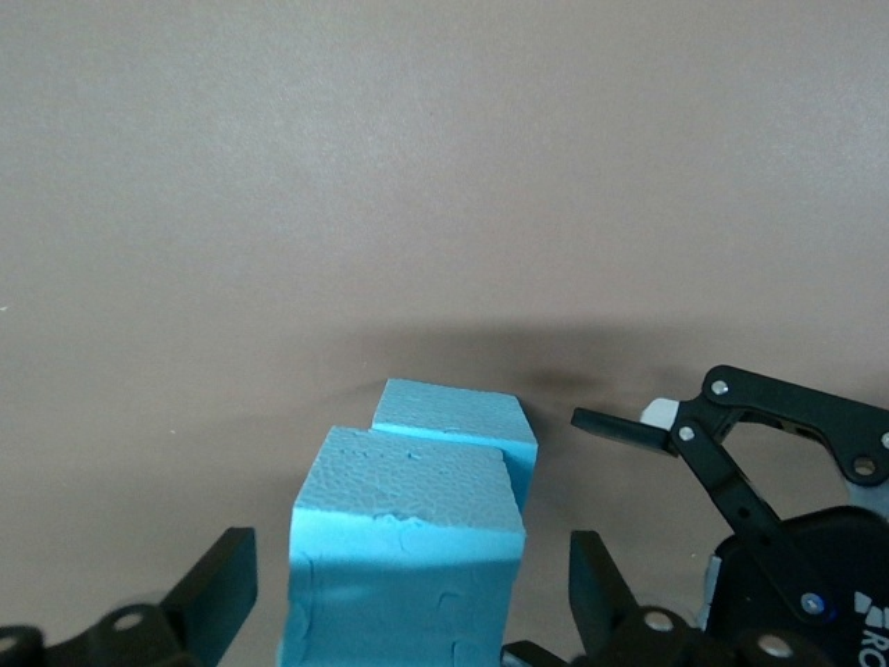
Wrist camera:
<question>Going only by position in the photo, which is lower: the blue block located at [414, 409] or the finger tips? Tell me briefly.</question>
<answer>The finger tips are lower in the photo.</answer>
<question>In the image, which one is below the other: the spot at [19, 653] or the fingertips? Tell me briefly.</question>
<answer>In the image, the spot at [19, 653] is below the fingertips.</answer>
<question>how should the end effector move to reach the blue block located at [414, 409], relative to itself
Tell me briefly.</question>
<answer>0.2 cm to the left, 3.3 cm up and 3.8 cm forward in the gripper frame.</answer>
